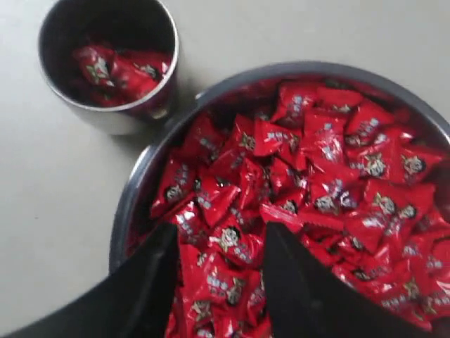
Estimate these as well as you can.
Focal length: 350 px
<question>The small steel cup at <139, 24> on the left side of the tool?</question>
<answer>yes</answer>
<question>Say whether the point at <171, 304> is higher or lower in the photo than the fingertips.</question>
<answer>lower</answer>
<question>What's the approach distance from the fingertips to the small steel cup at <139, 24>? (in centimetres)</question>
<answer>10.9 centimetres</answer>
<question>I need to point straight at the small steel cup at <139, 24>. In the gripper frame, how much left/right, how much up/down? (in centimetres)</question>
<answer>left 4.6 centimetres, then up 7.1 centimetres</answer>
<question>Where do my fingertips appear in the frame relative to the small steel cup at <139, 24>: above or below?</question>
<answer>below</answer>
